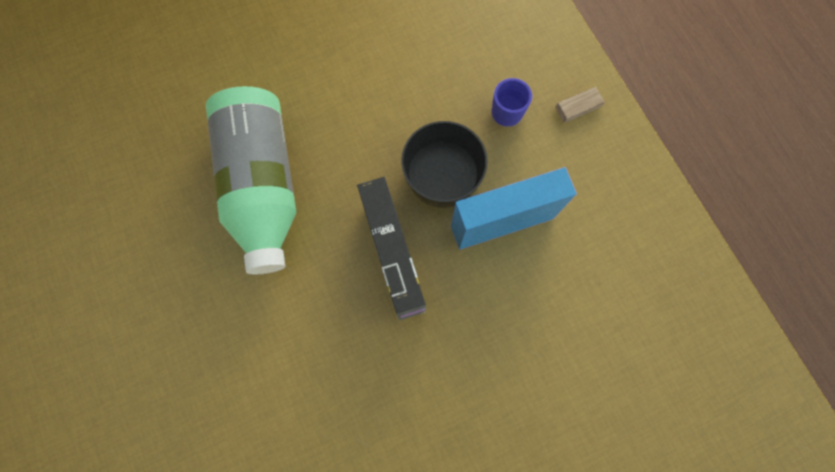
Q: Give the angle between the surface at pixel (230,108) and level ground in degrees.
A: 5°
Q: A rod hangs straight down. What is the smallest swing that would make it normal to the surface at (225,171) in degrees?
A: 27°
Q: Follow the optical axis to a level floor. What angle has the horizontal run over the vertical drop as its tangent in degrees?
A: 14°
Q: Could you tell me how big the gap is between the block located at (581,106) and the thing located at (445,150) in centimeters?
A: 8.7 centimetres
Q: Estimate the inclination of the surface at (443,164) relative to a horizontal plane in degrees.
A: 0°
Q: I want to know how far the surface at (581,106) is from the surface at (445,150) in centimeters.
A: 12.8 centimetres
